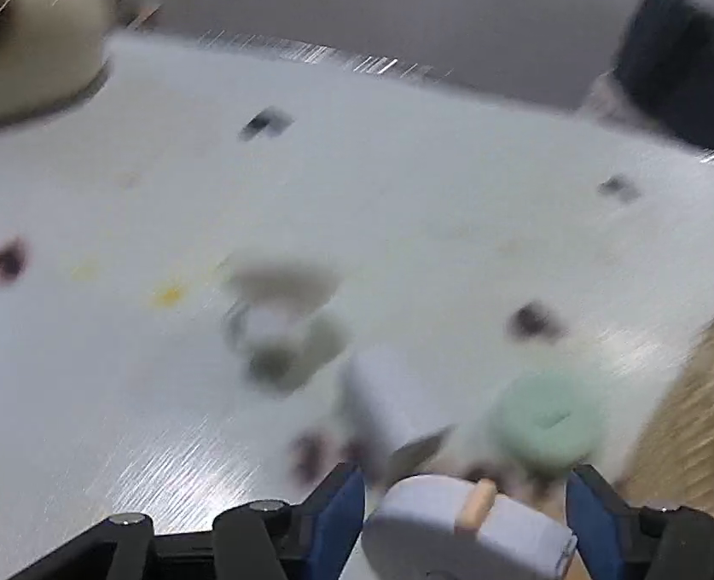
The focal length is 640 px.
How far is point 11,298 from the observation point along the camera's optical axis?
0.975ft

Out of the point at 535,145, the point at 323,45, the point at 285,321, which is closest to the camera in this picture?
the point at 285,321

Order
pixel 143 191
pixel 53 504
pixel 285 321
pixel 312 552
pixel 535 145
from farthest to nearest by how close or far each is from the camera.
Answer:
1. pixel 535 145
2. pixel 143 191
3. pixel 285 321
4. pixel 53 504
5. pixel 312 552

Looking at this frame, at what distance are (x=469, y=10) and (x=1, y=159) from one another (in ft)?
2.884

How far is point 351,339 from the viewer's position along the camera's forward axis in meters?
0.310

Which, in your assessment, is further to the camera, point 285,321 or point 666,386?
point 666,386

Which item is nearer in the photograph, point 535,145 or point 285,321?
point 285,321

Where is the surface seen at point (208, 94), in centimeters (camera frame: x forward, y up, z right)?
(44.9, 14.4, -11.3)

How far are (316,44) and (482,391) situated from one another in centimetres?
97.0

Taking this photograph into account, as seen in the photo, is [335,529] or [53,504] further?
[53,504]

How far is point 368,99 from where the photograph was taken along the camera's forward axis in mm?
473

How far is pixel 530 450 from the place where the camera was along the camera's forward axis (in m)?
0.265

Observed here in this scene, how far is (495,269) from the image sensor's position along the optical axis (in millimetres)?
360

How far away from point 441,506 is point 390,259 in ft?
0.753

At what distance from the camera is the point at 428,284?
0.345m

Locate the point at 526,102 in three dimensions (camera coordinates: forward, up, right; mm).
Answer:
(1130, 355, 308)

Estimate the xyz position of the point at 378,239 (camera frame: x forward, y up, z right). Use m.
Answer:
(0.364, 0.029, 0.012)

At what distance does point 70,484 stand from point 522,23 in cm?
104.4

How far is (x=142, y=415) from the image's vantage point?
26.4cm

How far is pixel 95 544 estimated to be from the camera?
0.087m

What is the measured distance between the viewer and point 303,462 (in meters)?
0.260

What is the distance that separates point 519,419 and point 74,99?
37.9cm

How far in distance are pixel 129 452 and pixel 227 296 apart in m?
0.098
